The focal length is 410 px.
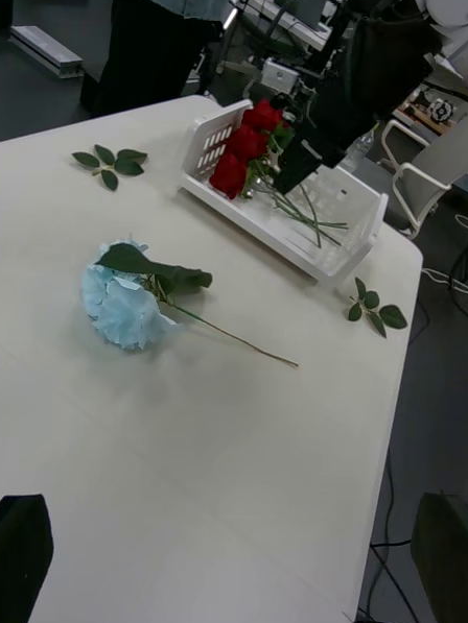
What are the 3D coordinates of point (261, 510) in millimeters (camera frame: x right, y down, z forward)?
(29, 210, 432)

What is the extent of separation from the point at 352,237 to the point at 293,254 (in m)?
0.180

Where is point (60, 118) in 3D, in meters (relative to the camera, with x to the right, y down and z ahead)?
(-0.893, -0.994, 2.067)

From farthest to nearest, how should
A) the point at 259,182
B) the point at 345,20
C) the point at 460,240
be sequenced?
1. the point at 460,240
2. the point at 345,20
3. the point at 259,182

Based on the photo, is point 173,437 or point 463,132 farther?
point 463,132

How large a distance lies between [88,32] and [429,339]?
10.134 ft

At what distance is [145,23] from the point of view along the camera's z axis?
4.187 ft

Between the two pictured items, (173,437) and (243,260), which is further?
(243,260)

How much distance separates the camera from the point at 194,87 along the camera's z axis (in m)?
2.337

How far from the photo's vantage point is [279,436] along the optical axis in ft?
1.637

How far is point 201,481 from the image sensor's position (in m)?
0.424

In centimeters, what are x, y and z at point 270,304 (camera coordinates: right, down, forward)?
(5.7, -1.2, 64.9)

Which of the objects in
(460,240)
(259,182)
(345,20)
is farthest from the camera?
(460,240)

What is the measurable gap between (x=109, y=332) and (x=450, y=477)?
5.822 feet

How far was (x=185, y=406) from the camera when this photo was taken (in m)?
0.471

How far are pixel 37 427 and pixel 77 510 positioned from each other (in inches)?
3.42

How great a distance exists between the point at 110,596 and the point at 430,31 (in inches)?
22.66

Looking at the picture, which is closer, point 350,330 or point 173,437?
point 173,437

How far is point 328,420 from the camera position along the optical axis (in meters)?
0.550

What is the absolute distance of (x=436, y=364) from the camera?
2.188 metres

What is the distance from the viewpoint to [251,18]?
2920 millimetres

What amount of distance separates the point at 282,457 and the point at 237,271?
30.4 centimetres

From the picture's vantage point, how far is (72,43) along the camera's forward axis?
2640mm
